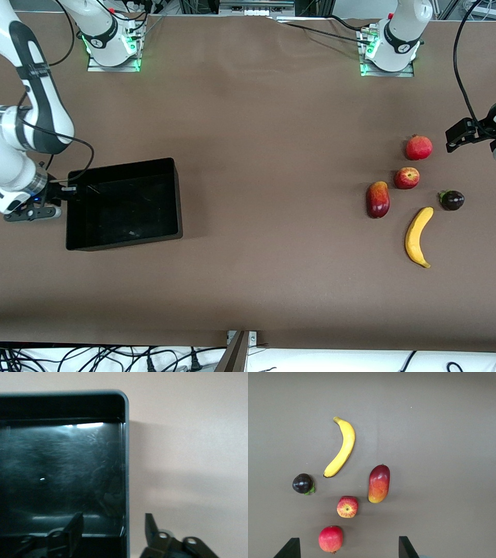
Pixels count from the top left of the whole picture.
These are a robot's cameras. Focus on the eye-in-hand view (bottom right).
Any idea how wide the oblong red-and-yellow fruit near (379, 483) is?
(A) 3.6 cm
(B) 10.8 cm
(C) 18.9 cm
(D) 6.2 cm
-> D
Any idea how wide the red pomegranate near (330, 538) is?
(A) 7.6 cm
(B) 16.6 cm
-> A
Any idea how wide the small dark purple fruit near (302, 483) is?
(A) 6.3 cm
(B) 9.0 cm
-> A
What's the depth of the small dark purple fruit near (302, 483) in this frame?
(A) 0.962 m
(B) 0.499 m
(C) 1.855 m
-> B
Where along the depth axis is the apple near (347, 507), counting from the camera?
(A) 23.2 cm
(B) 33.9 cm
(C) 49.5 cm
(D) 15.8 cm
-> C
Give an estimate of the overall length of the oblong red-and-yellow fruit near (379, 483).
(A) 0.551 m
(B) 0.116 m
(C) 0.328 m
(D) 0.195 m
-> B
